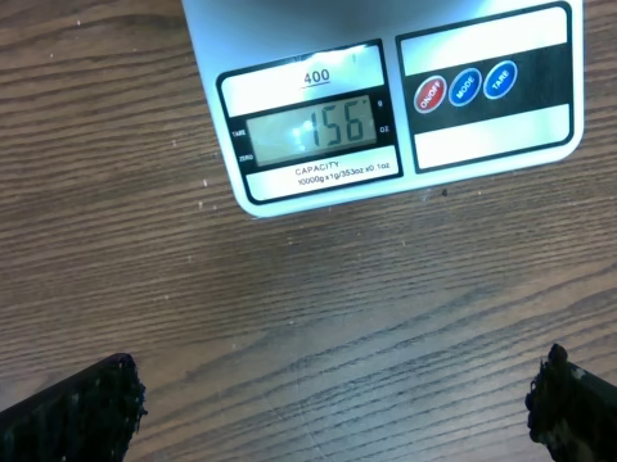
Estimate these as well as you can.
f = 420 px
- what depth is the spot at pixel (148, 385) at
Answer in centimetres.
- 22.9 cm
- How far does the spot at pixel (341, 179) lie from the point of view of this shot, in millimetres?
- 180 mm
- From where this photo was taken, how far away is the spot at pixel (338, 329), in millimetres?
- 211 mm
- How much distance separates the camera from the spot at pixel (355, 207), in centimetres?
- 19.8 cm
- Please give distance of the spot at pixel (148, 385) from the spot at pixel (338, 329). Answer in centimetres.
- 10.6 cm
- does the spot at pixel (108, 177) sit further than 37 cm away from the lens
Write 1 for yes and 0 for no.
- 0
